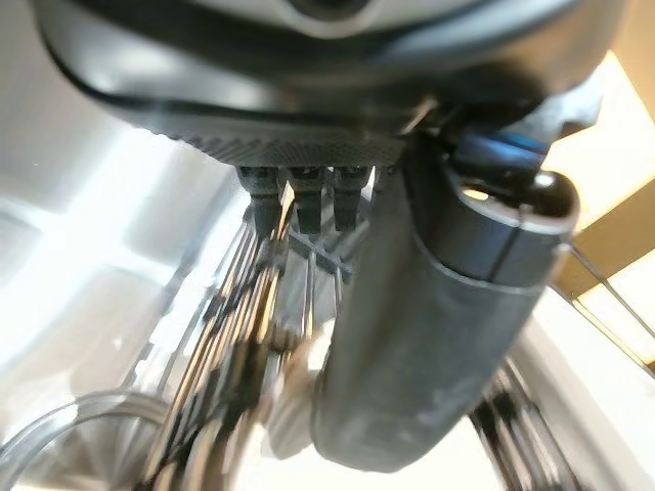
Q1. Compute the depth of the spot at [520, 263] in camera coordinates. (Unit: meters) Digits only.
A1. 0.049

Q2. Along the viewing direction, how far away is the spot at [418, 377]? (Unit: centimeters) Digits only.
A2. 6.5

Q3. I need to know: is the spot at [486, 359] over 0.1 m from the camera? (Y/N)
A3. N

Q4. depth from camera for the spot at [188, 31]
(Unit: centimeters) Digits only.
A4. 4.2

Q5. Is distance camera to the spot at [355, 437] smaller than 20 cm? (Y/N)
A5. Y

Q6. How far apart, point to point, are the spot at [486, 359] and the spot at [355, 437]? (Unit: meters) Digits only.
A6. 0.041

